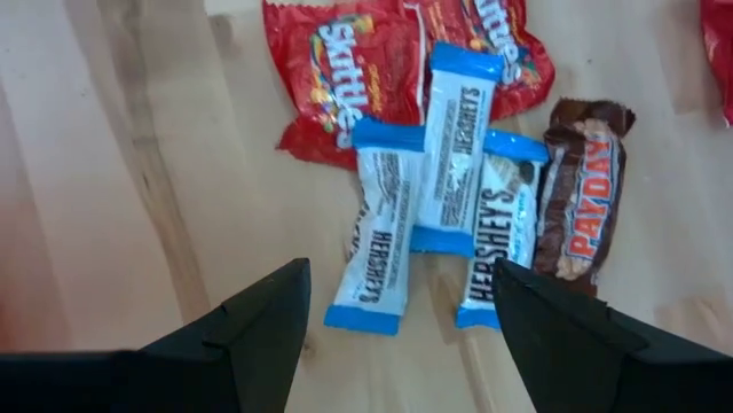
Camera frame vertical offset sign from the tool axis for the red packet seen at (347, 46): up
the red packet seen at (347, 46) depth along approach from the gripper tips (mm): 77
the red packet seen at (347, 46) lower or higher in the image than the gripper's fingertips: higher
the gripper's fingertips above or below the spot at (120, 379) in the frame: above
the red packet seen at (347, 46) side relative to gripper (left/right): left
